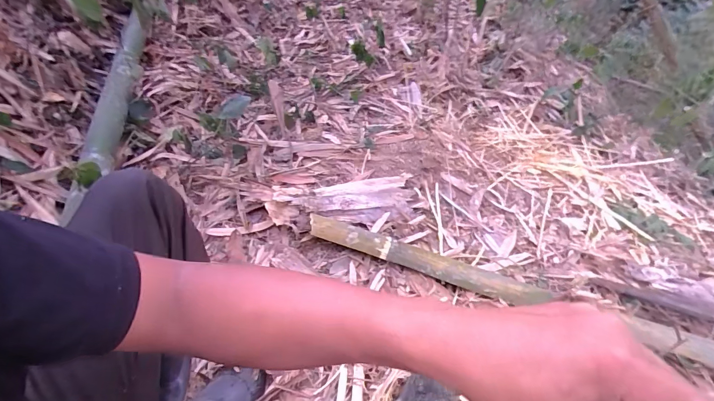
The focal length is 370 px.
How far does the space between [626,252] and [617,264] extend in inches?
4.53

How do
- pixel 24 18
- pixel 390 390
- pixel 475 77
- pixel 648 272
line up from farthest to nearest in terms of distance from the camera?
pixel 475 77 → pixel 24 18 → pixel 648 272 → pixel 390 390

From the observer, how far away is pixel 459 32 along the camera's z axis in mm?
1780

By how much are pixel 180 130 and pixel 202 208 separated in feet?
1.059

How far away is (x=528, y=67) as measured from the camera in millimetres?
1641

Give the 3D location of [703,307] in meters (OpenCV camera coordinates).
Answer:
(0.873, 0.271, 0.939)

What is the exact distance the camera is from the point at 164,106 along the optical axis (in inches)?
49.32

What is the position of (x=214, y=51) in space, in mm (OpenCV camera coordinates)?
(-554, -579, 1445)

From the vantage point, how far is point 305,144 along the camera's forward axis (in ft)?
4.177

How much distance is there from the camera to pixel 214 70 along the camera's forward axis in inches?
55.43

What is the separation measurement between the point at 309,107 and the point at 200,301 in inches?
47.42

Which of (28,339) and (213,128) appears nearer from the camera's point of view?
(28,339)

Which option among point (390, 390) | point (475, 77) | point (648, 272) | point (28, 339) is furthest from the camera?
point (475, 77)

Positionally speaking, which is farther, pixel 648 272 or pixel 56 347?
pixel 648 272

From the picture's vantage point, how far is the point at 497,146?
4.615 ft

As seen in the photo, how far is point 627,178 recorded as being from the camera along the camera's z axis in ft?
4.416

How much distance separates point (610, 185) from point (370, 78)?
3.243 ft

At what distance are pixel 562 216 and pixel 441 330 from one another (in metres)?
1.155

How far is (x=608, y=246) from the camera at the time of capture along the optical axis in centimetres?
111.9

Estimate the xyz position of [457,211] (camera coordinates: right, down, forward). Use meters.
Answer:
(0.319, 0.034, 1.186)

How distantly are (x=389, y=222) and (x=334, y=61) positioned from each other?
35.57 inches

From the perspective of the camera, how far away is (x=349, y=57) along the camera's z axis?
1.578m
